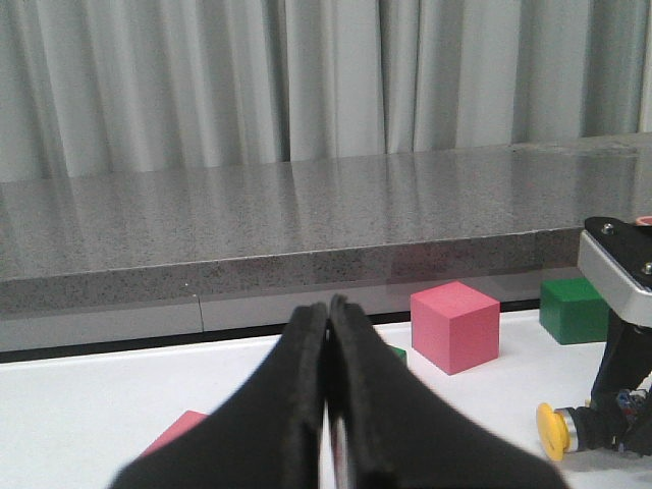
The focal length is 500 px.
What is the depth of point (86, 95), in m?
1.090
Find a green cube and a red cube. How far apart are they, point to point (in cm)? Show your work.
Green cube: at (574, 313), depth ≈ 49.1 cm
Red cube: at (455, 318), depth ≈ 45.1 cm
Gap across the image ≈ 12.5 cm
Depth gap = 49.1 - 45.1 = 4.0 cm
Total distance = √(gap across the image² + depth gap²) = √(12.5² + 4.0²) = 13.1 cm
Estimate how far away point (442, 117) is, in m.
1.171
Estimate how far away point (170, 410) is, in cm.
44.8
